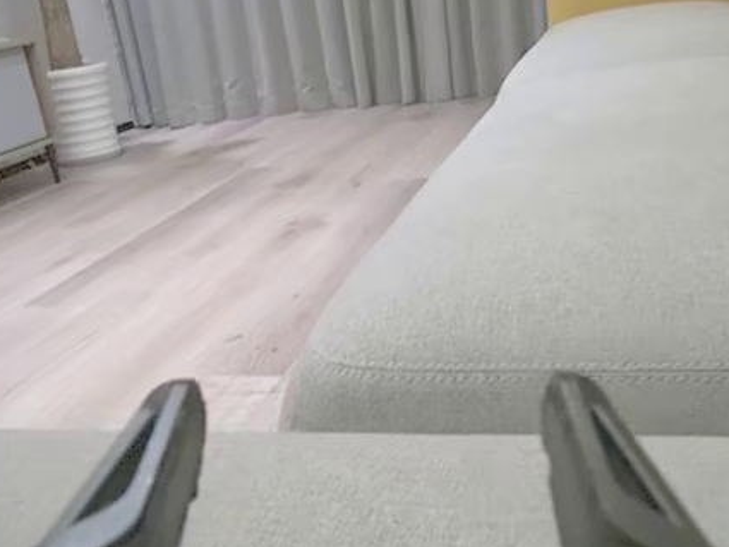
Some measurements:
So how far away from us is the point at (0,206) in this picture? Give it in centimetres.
278.6 centimetres

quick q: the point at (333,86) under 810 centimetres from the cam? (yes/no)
yes

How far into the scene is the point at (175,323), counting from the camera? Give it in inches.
61.4 inches

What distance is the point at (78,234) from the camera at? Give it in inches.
90.2 inches

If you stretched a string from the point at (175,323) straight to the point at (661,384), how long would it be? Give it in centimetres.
120.2 centimetres

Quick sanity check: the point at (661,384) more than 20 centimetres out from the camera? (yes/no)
yes

